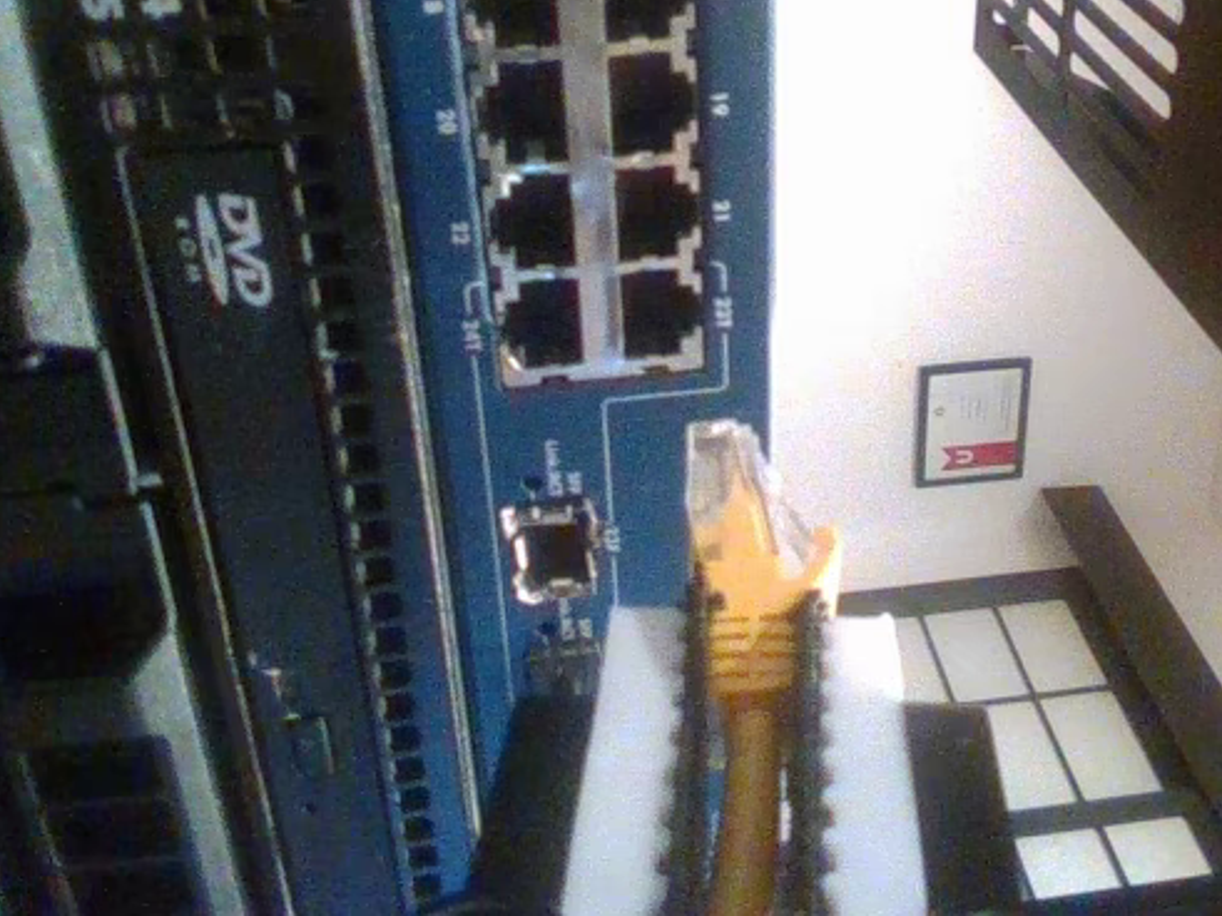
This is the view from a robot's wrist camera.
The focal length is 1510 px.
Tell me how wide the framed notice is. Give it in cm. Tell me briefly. Approximately 26 centimeters.
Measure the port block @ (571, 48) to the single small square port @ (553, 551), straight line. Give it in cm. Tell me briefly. About 7 centimeters.
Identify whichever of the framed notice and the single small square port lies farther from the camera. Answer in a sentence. The framed notice is farther.
